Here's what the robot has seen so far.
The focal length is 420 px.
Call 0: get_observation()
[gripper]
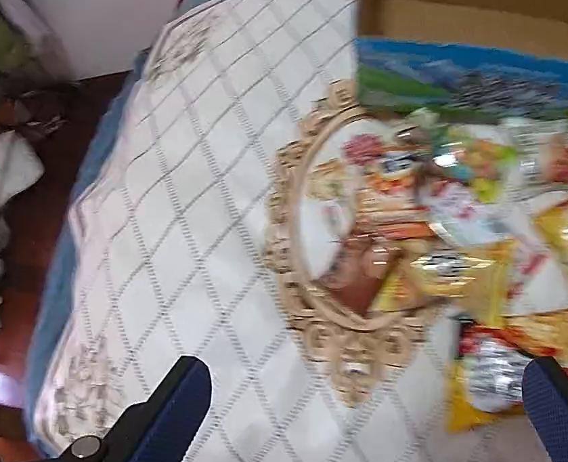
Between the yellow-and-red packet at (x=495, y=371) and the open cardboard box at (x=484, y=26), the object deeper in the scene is the open cardboard box.
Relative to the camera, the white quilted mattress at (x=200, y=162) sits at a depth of 454mm.
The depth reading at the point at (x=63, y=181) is 1583mm.
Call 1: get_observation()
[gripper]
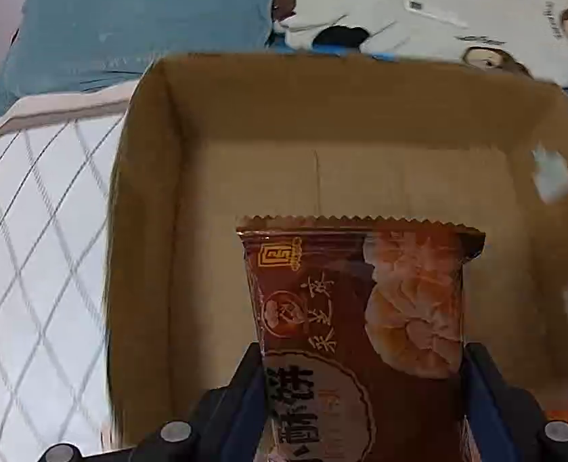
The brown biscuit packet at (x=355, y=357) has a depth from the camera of 102mm.
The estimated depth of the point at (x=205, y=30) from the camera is 823mm.
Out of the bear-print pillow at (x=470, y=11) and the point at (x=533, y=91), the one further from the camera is the bear-print pillow at (x=470, y=11).
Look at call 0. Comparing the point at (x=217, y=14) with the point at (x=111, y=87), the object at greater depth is the point at (x=111, y=87).
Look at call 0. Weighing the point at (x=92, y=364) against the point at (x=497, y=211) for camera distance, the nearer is the point at (x=497, y=211).
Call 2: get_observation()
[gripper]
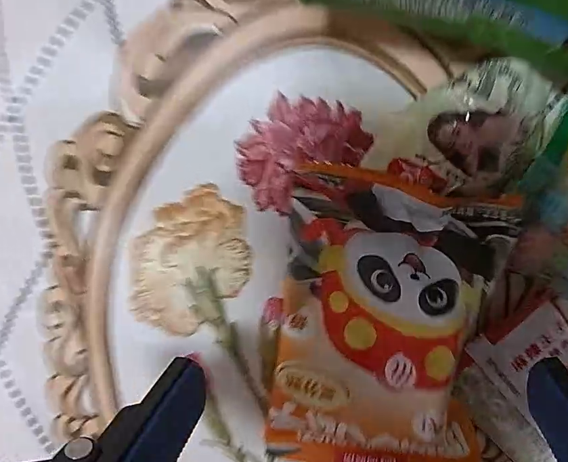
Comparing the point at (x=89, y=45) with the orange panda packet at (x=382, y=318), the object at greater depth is the point at (x=89, y=45).
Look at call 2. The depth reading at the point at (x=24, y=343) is 143mm.
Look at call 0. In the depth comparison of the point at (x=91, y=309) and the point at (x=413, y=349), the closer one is the point at (x=413, y=349).
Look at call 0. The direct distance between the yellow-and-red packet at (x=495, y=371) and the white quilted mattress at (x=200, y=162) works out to 366mm.
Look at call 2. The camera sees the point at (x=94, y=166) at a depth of 137mm.
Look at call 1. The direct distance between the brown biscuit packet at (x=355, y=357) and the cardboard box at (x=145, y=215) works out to 196mm.
